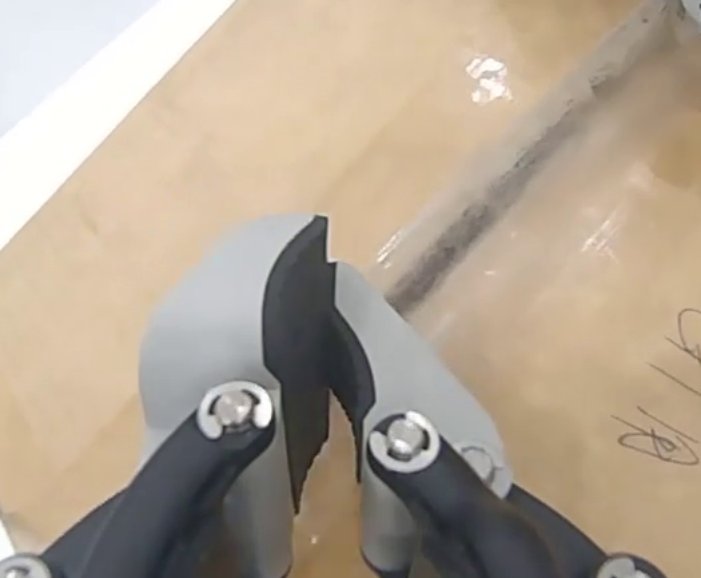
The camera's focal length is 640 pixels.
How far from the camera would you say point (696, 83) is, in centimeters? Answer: 16.0
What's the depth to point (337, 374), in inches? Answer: 4.6
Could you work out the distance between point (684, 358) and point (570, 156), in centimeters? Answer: 5.5
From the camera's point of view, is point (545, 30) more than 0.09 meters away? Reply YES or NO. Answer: YES
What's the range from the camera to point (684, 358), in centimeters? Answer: 14.5
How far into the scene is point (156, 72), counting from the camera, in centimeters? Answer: 43.0
